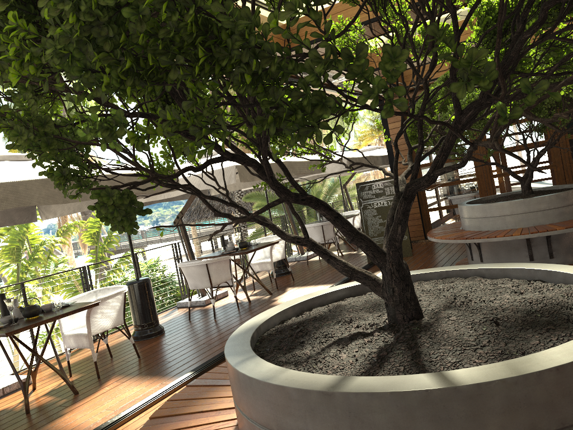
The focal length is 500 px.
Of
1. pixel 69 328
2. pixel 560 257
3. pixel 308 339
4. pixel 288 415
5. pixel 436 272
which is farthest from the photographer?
pixel 560 257

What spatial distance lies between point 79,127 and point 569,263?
5579 millimetres

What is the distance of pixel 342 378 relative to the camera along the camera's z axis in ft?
4.77

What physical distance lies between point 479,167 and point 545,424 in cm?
876

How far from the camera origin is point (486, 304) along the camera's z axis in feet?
6.32

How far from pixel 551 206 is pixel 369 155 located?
4.36 meters

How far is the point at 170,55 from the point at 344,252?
32.0 feet

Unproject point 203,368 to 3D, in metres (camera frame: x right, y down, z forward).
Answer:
(-0.74, 1.45, 4.42)

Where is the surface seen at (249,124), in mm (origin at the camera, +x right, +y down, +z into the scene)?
(-130, -282, 1730)

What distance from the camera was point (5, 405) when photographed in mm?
4547

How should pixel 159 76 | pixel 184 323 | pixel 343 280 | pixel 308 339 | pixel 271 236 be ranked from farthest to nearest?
pixel 271 236, pixel 343 280, pixel 184 323, pixel 308 339, pixel 159 76

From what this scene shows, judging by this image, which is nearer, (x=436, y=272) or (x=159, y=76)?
(x=159, y=76)

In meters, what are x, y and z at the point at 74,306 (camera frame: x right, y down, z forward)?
(-2.01, 0.95, 4.69)

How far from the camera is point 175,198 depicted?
831 centimetres

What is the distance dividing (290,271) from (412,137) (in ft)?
9.69

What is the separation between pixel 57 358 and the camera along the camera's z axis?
461cm

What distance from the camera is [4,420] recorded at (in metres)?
4.13

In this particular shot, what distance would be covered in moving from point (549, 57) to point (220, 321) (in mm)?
4903

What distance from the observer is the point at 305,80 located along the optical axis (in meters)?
0.80

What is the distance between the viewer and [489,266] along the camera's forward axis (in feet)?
8.47

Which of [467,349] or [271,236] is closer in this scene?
[467,349]

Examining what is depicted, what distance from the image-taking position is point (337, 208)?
16663 mm

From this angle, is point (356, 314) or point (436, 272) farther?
point (436, 272)
